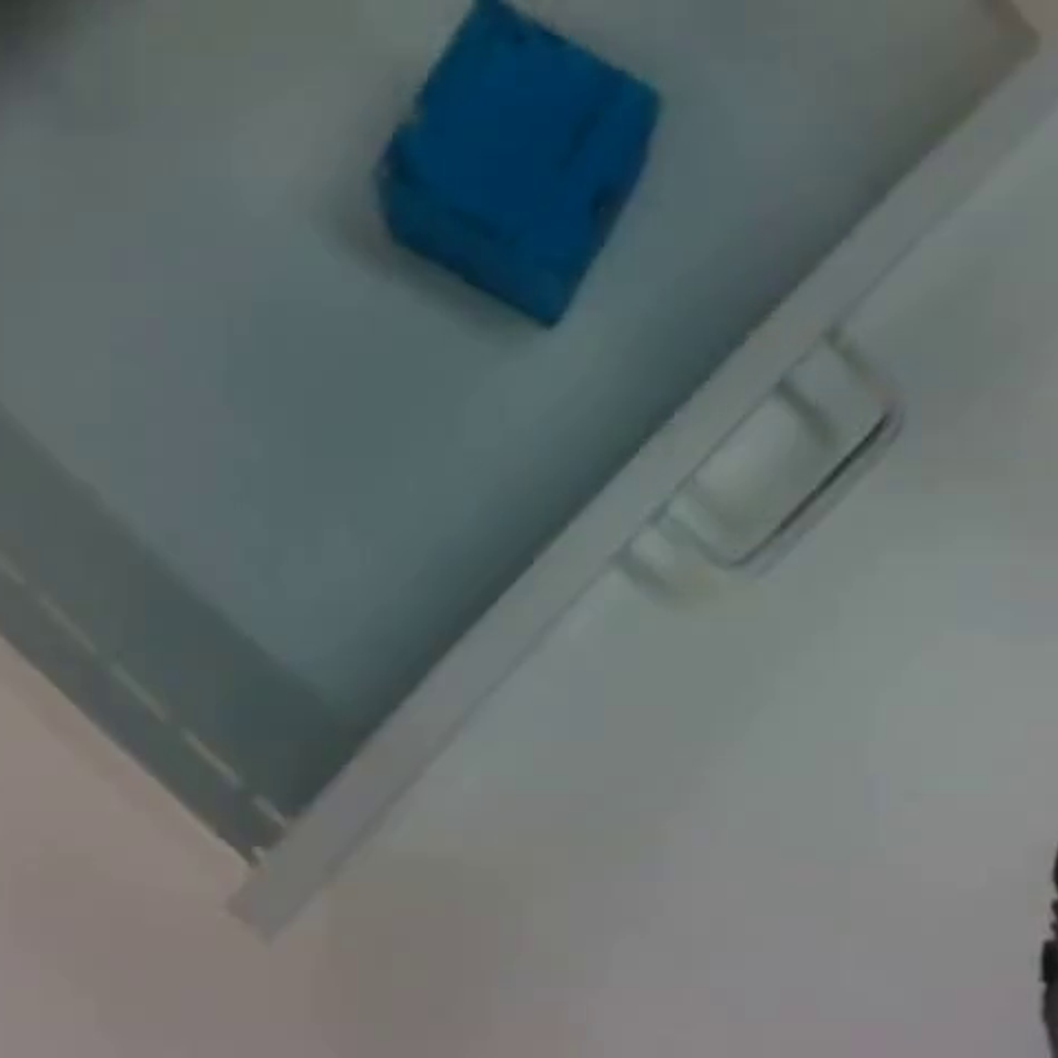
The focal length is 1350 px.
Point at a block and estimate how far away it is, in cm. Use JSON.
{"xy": [519, 155], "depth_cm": 32.3}
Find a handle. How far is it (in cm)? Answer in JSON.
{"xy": [770, 472], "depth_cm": 35.9}
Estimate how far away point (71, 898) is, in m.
0.342
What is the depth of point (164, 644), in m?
0.350
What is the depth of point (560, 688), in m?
0.348
